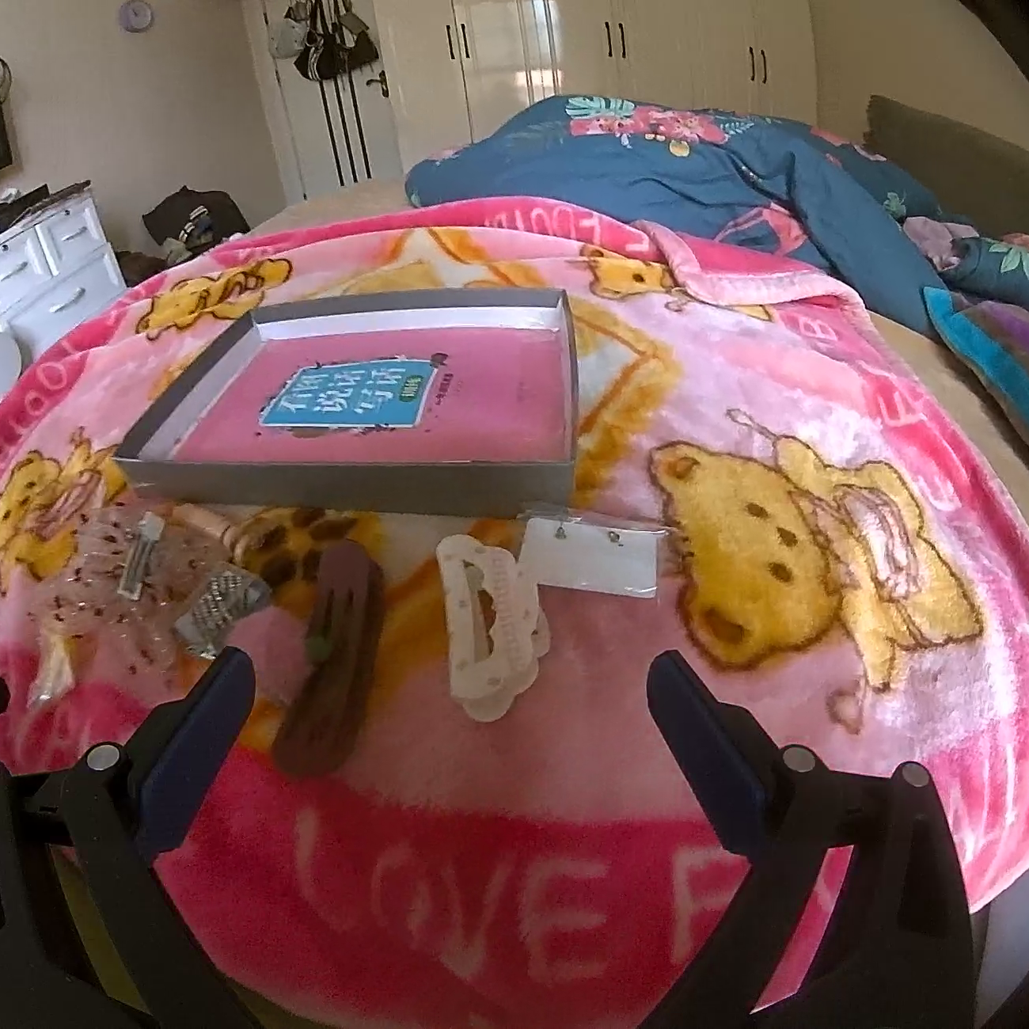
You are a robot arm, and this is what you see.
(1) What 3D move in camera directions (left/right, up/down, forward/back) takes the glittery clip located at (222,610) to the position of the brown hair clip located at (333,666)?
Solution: 2.2 in right, 0.8 in down, 0.3 in back
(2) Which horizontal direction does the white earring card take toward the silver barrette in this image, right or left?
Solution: left
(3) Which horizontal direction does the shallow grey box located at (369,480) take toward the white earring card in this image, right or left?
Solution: right
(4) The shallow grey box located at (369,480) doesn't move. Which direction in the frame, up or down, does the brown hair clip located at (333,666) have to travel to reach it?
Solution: up
